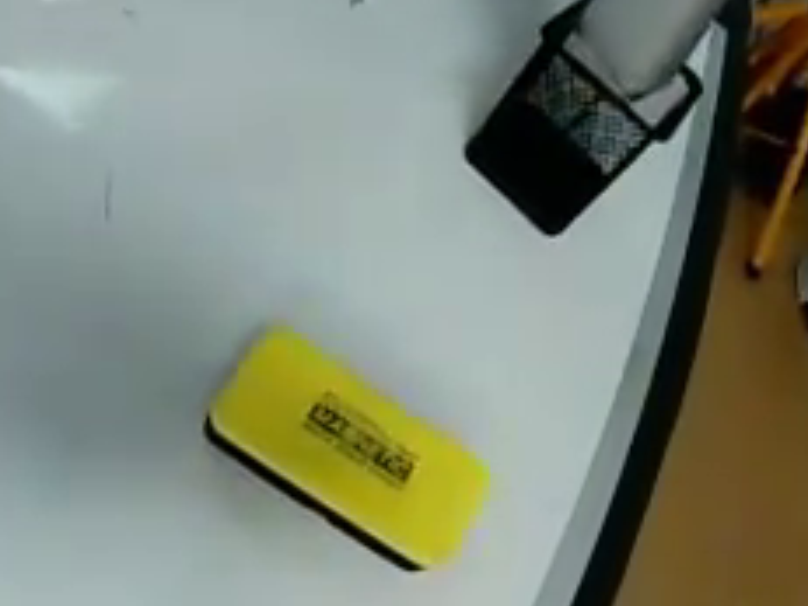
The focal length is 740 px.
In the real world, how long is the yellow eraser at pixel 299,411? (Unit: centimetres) about 10.8 cm
